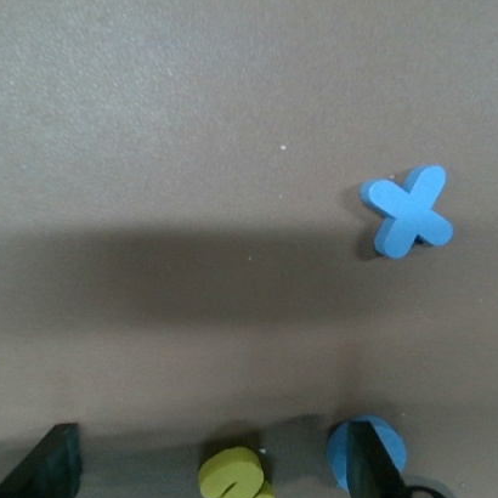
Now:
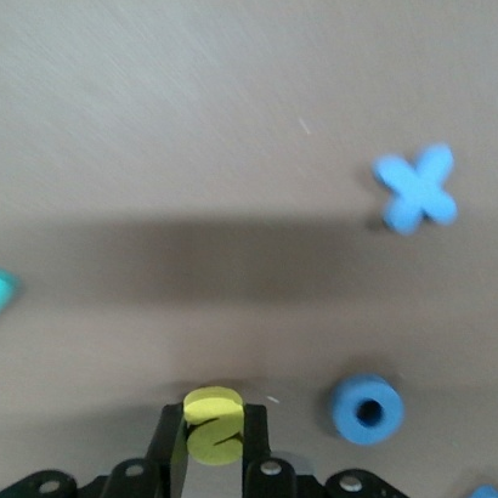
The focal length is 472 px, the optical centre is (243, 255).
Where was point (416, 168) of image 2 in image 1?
[406, 188]
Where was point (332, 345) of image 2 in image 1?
[323, 388]
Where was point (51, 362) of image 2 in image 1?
[3, 426]
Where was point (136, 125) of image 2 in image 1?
[92, 151]
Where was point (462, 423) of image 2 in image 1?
[469, 464]
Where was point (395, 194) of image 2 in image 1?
[385, 218]
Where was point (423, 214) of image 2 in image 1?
[416, 238]
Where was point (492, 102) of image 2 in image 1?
[483, 114]
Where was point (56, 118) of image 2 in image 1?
out of view
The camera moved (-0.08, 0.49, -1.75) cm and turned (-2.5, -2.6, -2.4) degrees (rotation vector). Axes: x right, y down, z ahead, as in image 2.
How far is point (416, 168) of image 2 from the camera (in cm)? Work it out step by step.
Match in image 1: (406, 188)
Lens distortion: small
Without the rotation = (406, 188) rotated by (2.5, 2.6, 2.4) degrees = (435, 173)
Shift in x = 435 - 416 = 19 px
Pixels from centre = 435 - 243 = 192 px
Depth = (focal length * move right - pixels from centre * move ahead) / shift = (472 * (-0.08) - 192 * (-1.75)) / 19 = (-37.76 - (-336)) / 19 = 298.24 / 19 = 15.7 cm
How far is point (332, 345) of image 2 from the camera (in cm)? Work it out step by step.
Match in image 1: (323, 388)
Lens distortion: small
Without the rotation = (323, 388) rotated by (2.5, 2.6, 2.4) degrees = (339, 371)
Shift in y = 371 - 345 = 26 px
Pixels from centre = 371 - 255 = 116 px
Depth = (focal length * move down - pixels from centre * move ahead) / shift = (472 * 0.49 - 116 * (-1.75)) / 26 = (231.28 - (-203)) / 26 = 434.28 / 26 = 16.7 cm
